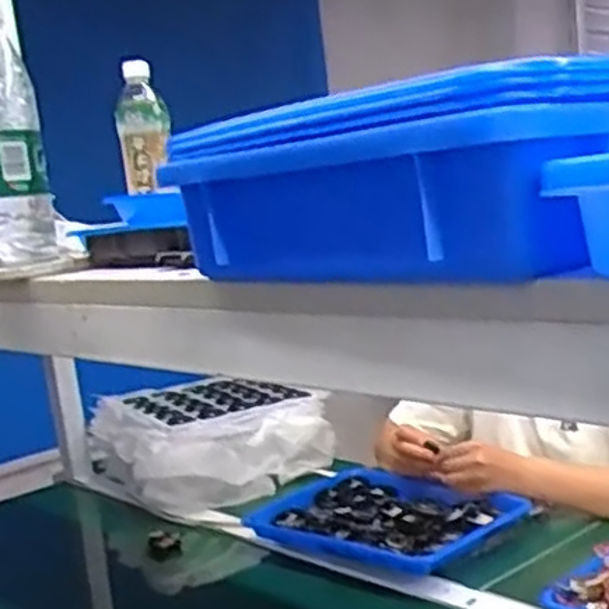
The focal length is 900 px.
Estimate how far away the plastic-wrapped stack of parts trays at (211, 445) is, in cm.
154.9
